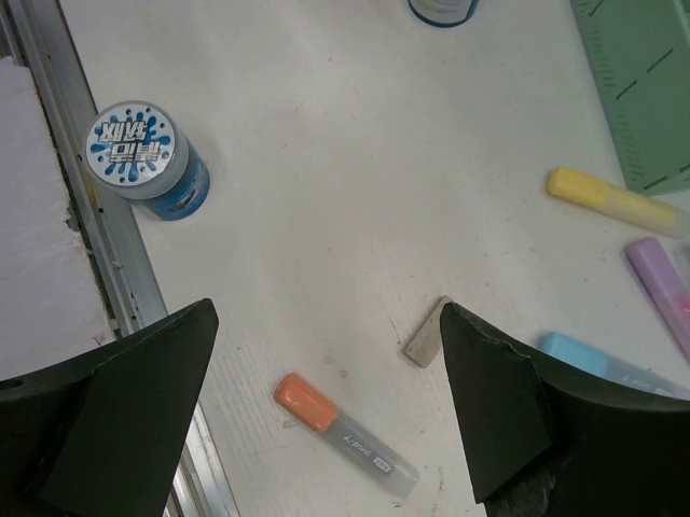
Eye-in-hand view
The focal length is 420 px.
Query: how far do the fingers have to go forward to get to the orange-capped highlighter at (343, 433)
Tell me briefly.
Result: 1.3 centimeters along the approach axis.
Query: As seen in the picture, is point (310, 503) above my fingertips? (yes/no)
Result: No.
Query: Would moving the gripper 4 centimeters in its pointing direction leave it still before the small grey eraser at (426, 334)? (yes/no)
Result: Yes
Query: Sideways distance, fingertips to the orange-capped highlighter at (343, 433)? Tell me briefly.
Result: 0.5 centimeters to the right, roughly.
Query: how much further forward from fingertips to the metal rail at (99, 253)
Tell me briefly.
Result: About 13.5 centimeters along the axis.
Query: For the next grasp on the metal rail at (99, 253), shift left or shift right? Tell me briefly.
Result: It's left for the metal rail at (99, 253).
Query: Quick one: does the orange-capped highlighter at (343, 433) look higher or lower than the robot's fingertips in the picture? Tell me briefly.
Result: The orange-capped highlighter at (343, 433) is lower in the picture.
